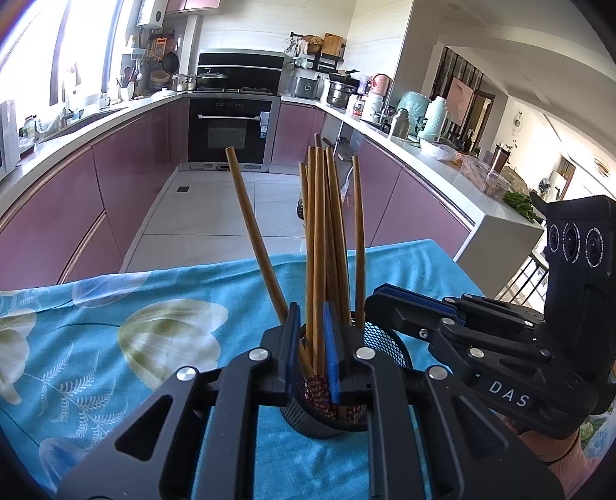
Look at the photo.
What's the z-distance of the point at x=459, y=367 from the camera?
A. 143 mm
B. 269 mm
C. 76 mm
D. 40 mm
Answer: C.
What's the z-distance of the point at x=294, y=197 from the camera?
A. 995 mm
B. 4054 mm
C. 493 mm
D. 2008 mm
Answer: D.
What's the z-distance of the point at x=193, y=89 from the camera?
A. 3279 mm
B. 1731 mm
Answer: B.
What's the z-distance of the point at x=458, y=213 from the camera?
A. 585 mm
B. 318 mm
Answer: A.
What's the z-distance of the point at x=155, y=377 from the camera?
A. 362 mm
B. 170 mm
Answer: B.
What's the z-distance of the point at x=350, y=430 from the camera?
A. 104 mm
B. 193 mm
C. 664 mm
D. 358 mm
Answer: A.
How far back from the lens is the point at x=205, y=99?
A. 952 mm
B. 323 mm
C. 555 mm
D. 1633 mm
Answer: D.
